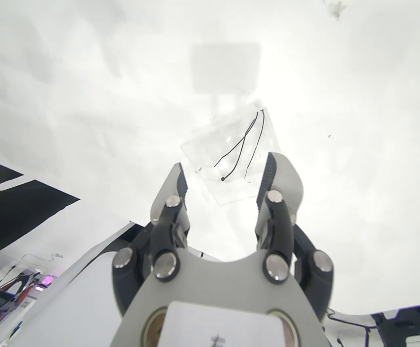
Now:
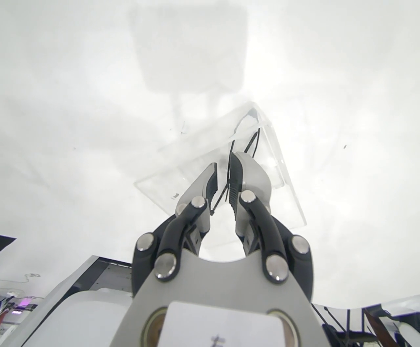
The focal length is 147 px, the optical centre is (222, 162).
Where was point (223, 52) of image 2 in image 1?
[242, 68]
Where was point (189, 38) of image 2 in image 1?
[222, 60]
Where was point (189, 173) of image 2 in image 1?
[211, 150]
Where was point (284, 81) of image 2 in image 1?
[282, 87]
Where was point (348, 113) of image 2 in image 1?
[328, 111]
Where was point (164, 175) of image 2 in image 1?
[194, 151]
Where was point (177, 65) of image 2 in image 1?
[213, 75]
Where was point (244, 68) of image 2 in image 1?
[255, 78]
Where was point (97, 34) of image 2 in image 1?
[170, 57]
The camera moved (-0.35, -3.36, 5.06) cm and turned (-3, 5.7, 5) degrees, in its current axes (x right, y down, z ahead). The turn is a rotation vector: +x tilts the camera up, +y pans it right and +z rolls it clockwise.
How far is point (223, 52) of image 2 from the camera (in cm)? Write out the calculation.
Match in image 1: (242, 68)
Lens distortion: small
Corrected for the turn = (242, 68) rotated by (3, -5.7, -5) degrees = (219, 57)
Parallax in y = 57 - 52 = 5 px, too small to triangulate
Estimated depth ≈ 9.0 cm
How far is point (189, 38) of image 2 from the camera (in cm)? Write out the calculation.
Match in image 1: (222, 60)
Lens distortion: small
Corrected for the turn = (222, 60) rotated by (3, -5.7, -5) degrees = (197, 48)
Parallax in y = 48 - 38 = 10 px
Pixels from centre = 48 - 162 = -114 px
Depth = (focal length * move down - pixels from centre * move ahead) / parallax = (147 * (-3.36) - (-114) * 5.06) / 10 = (-493.92 - (-576.84)) / 10 = 82.92 / 10 = 8.3 cm
